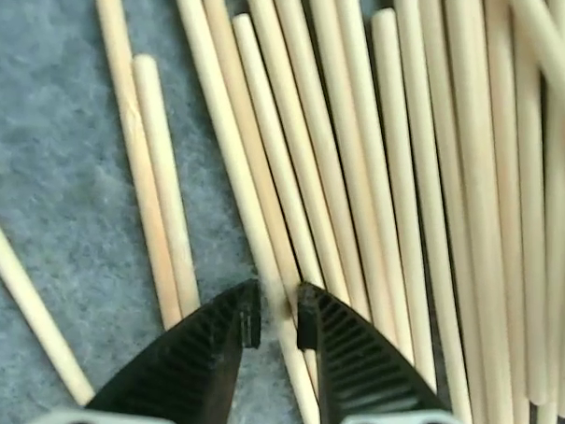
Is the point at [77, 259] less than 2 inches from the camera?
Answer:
Nope
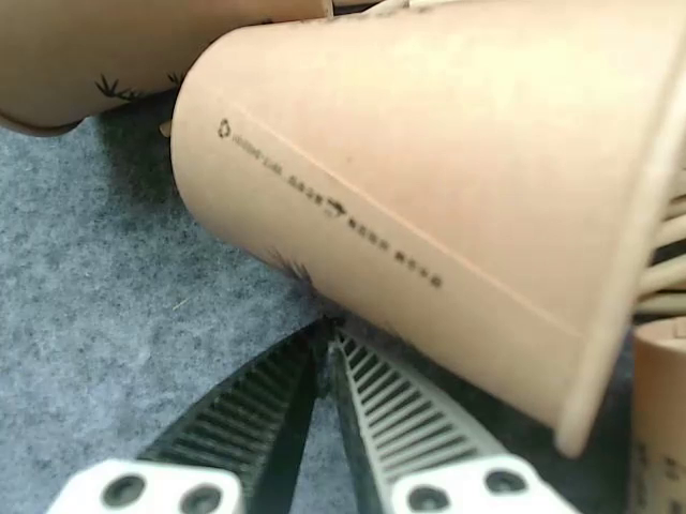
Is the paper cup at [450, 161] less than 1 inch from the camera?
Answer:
Nope
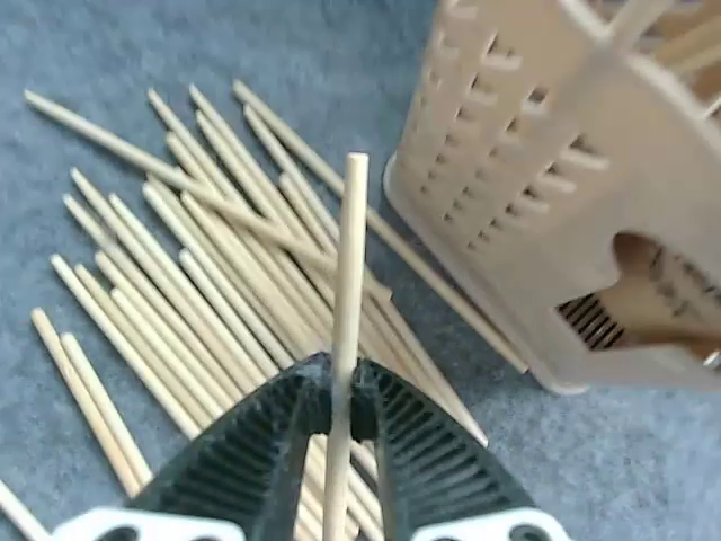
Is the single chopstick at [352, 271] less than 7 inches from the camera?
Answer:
Yep
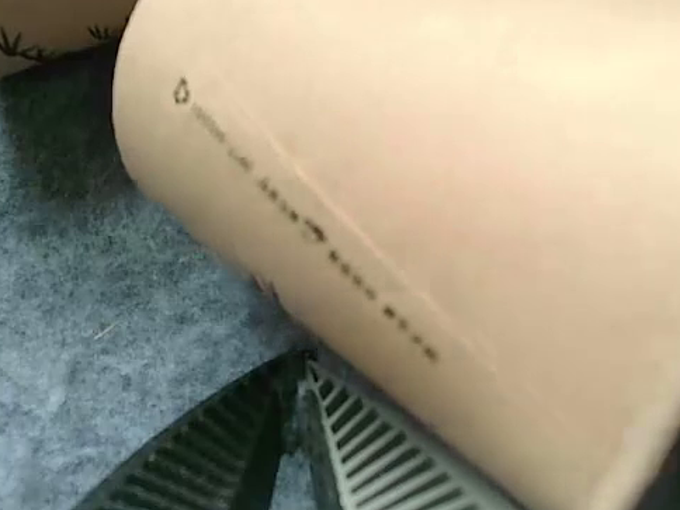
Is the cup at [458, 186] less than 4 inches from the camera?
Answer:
Yep
